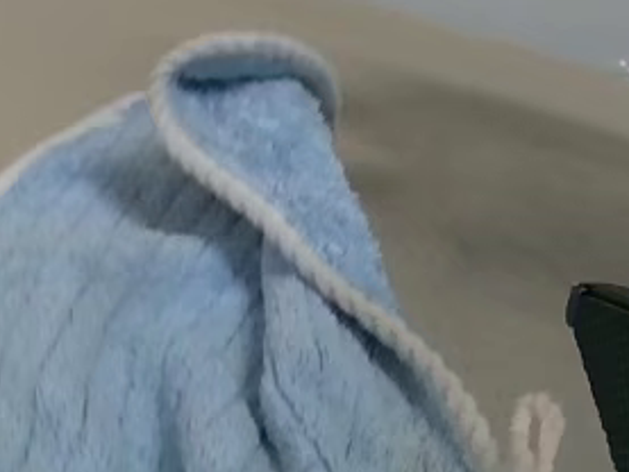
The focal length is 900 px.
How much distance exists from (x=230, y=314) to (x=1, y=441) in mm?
72

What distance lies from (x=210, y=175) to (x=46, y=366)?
0.071 meters

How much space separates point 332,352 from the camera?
0.704 feet

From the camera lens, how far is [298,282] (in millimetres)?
232

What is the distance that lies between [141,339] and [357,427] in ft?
0.185

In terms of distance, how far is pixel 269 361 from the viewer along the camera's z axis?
0.207 metres

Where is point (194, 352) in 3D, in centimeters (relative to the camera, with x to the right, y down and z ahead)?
(-2.9, 2.8, 21.2)

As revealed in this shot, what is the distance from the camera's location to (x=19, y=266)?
0.233 meters

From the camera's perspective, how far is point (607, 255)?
374 mm

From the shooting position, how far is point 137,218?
0.863 ft

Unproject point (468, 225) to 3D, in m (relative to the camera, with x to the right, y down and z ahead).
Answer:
(0.059, -0.004, 0.363)

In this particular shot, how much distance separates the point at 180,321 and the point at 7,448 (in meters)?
0.061

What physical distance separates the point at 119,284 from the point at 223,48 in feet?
0.272

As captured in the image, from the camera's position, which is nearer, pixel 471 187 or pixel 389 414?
pixel 389 414

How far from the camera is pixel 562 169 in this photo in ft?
1.476

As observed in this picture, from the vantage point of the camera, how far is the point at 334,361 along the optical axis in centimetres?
21.3

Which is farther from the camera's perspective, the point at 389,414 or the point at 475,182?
the point at 475,182

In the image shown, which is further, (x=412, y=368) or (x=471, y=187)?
(x=471, y=187)

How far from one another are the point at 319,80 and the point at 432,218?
0.090 meters

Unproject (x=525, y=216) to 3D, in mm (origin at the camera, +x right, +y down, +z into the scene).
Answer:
(85, -8, 386)

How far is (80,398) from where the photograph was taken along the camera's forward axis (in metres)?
0.193
